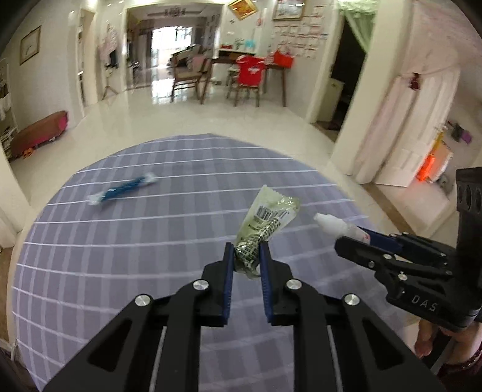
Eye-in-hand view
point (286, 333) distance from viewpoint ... 131 mm
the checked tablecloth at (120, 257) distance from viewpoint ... 167 mm
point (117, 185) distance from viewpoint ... 241 mm
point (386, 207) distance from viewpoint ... 1463 mm
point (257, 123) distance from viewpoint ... 2293 mm
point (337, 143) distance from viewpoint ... 1737 mm
